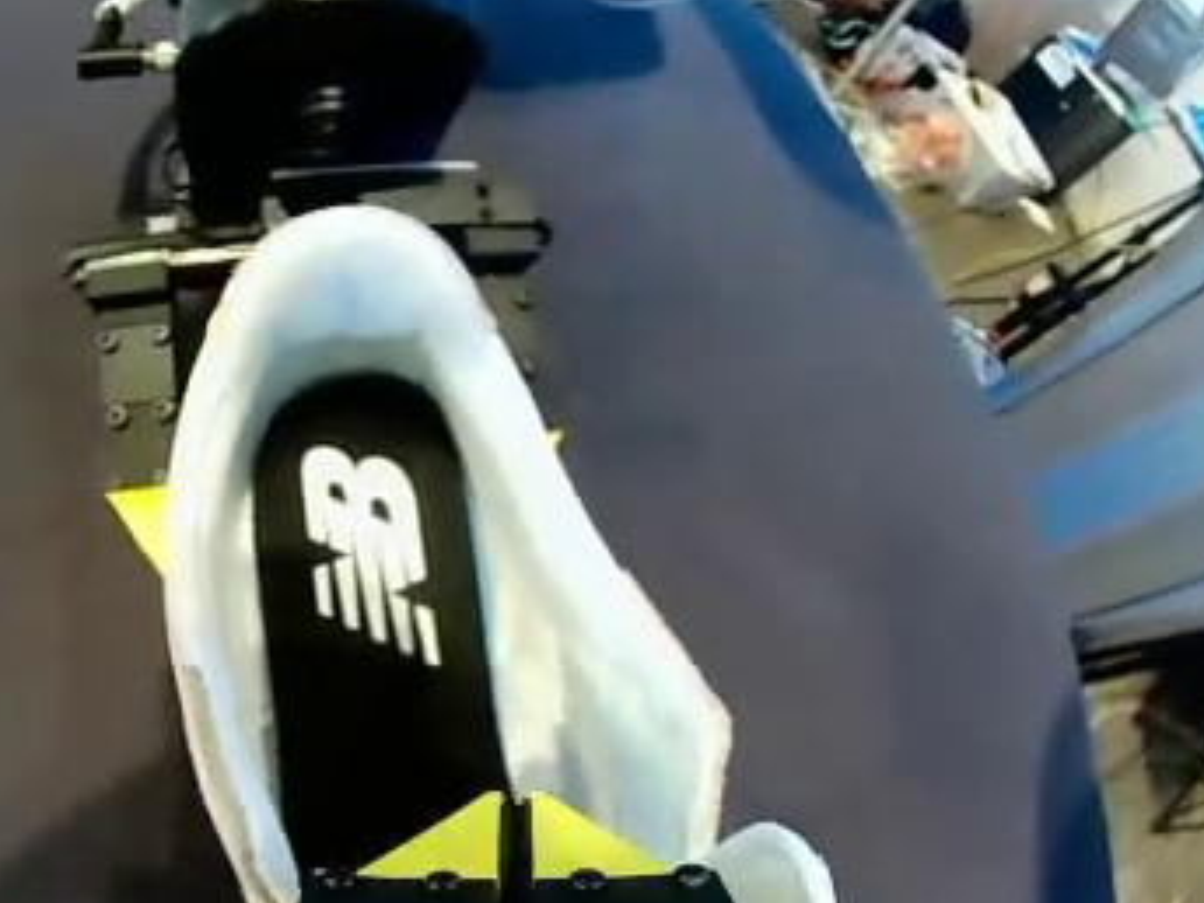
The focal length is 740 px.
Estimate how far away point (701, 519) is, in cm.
26.3
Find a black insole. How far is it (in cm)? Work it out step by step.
Location: (390, 740)
Edges: (267, 634), (479, 604)
Size in the image = sqrt((479 - 267)**2 + (634 - 604)**2) = 214 px
Real size ~ 5.4 cm
Distance = focal length * real size / size in the image = 740 * 5.4 / 214 = 18.7 cm
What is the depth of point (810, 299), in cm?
32.0
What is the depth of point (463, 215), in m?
0.19
